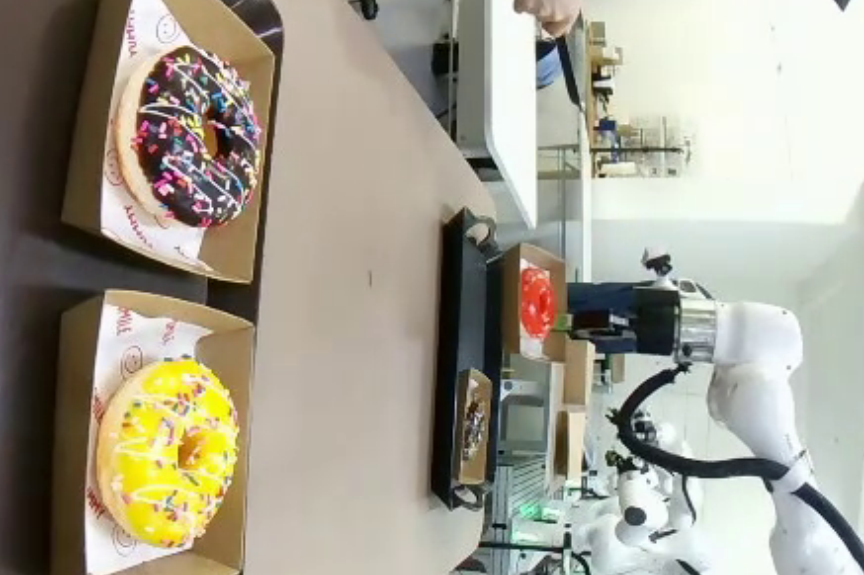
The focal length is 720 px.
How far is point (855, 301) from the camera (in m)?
3.774
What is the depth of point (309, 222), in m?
0.535
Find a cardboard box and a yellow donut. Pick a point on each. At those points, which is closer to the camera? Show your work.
Cardboard box: at (550, 348), depth ≈ 92.0 cm
Yellow donut: at (169, 427), depth ≈ 32.3 cm
Compare the depths: 32.3 < 92.0
Closer to the camera: yellow donut
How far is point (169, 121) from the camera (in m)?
0.307
